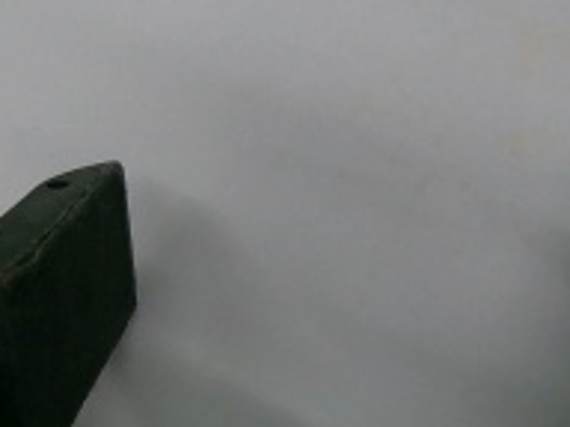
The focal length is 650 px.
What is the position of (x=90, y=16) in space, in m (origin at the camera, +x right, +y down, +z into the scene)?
(-0.048, -0.049, 0.162)

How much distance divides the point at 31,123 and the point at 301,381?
0.284 ft

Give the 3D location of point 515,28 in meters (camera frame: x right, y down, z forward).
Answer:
(0.056, -0.045, 0.150)

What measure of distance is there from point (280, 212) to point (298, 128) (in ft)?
0.067

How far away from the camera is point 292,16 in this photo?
156mm

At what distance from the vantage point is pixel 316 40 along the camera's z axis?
0.154 m

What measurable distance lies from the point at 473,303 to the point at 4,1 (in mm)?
136

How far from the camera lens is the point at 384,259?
13.5cm

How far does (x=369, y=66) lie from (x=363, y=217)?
0.038 metres

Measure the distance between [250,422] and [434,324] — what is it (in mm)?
41

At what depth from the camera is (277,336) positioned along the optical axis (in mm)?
132

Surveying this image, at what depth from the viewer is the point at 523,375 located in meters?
0.125

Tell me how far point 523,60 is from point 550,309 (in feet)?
0.192

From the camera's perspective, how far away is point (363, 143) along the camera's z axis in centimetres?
14.4

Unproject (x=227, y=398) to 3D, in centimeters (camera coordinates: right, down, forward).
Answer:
(-1.1, 3.6, 12.9)

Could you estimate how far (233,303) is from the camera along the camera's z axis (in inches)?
5.32

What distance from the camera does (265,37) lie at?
0.155 m

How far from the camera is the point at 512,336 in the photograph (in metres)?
0.127
